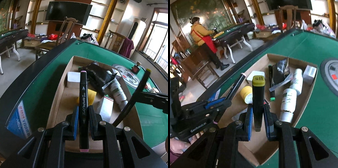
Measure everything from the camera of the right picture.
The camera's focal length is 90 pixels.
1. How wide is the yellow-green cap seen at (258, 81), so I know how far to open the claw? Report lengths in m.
~0.014 m
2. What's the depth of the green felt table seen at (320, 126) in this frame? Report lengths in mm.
~131 mm
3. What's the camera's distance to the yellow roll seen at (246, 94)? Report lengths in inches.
~7.8 in
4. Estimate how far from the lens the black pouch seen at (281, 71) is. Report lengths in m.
~0.213 m
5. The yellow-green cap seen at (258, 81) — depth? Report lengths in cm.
~8.9 cm
